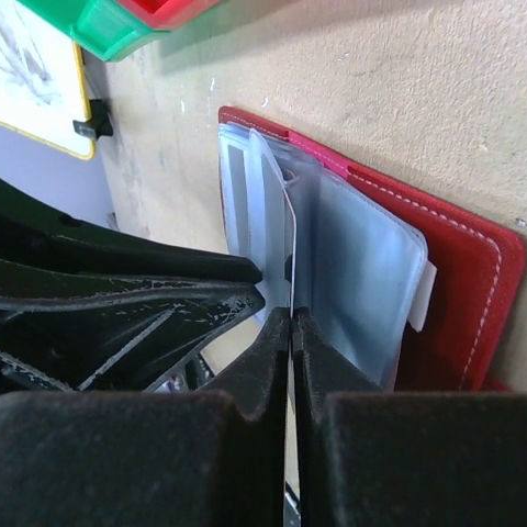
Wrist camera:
(1) How far apart are the jaw tips and the dark-red cover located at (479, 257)?
[1] 1.5 inches
[2] 2.7 inches
Solution: 2
